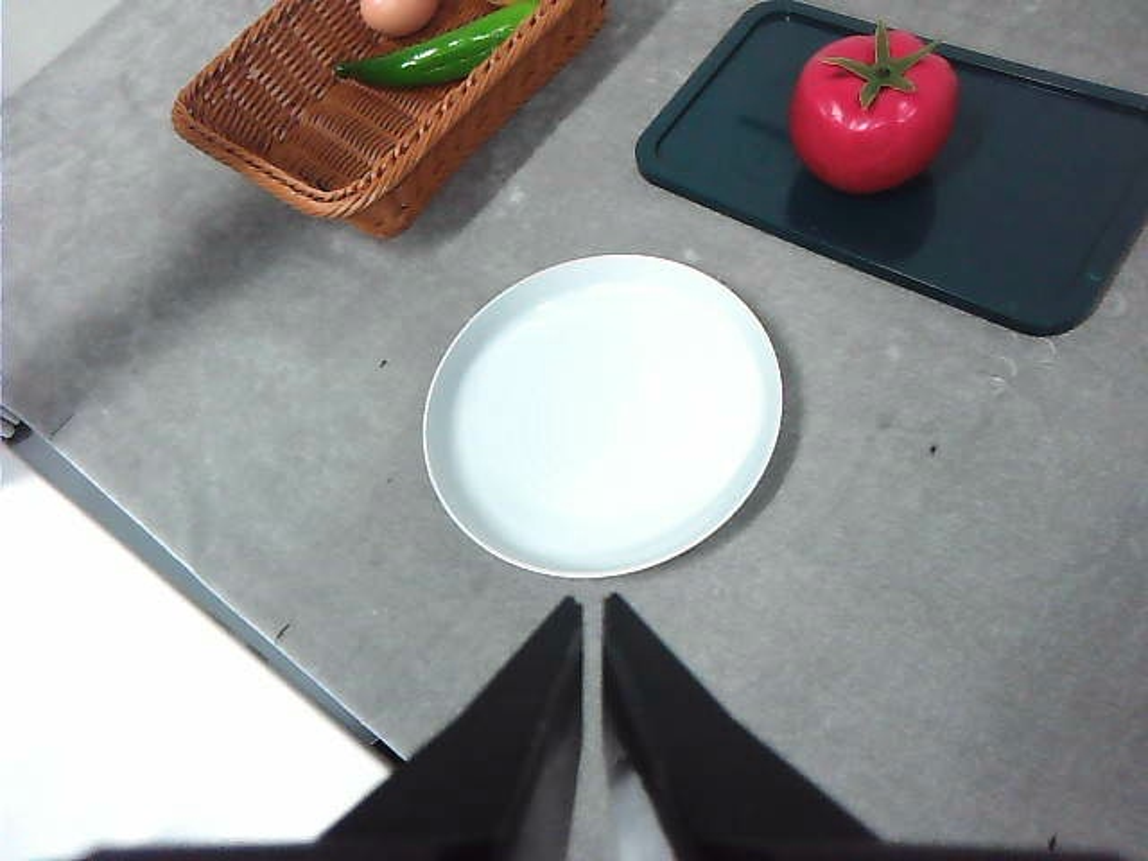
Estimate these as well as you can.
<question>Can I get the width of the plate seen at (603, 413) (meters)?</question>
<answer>0.184 m.</answer>
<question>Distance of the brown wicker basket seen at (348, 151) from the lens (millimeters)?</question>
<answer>551 mm.</answer>
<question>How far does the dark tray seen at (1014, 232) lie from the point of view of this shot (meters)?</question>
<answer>0.420 m.</answer>
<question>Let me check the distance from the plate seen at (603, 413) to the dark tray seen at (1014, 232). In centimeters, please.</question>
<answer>23.2 cm.</answer>
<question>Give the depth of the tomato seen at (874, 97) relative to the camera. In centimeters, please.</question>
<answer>39.5 cm.</answer>
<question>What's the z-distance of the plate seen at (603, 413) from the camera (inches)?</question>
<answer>16.6 in.</answer>
